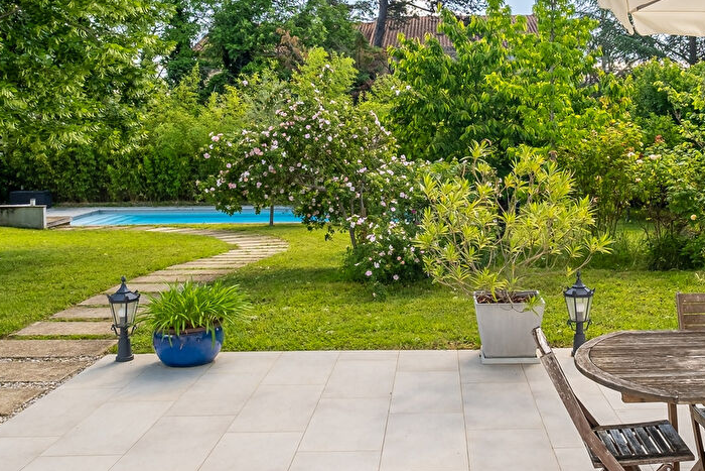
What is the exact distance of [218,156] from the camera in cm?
932

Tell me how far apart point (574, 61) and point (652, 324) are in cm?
728

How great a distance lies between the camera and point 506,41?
1296 centimetres

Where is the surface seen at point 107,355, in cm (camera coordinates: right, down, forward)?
(-188, 90, 633)

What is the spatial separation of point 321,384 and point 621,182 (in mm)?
6607

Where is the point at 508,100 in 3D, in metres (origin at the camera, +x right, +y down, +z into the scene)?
(2.75, -2.39, 12.65)

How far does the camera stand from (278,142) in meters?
8.81

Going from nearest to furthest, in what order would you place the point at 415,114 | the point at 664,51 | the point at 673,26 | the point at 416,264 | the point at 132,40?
1. the point at 673,26
2. the point at 416,264
3. the point at 132,40
4. the point at 415,114
5. the point at 664,51

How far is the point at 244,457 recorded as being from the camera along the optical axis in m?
4.08

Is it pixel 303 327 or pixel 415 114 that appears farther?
pixel 415 114

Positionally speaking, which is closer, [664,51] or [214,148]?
[214,148]

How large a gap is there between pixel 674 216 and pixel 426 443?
7026 millimetres

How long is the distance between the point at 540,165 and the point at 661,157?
4.24 meters

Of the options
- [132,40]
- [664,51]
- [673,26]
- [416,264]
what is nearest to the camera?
[673,26]

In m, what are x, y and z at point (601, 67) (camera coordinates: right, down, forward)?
(7.78, -5.25, 21.94)

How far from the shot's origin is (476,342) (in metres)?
6.09

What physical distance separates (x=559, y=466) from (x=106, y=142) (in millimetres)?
9588

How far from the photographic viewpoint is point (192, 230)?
16.5 meters

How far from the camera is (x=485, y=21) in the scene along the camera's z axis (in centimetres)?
1314

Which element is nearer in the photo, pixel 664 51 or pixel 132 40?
pixel 132 40

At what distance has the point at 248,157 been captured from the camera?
8.96 metres

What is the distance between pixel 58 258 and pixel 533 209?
8596 millimetres

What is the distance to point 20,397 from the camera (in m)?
5.39
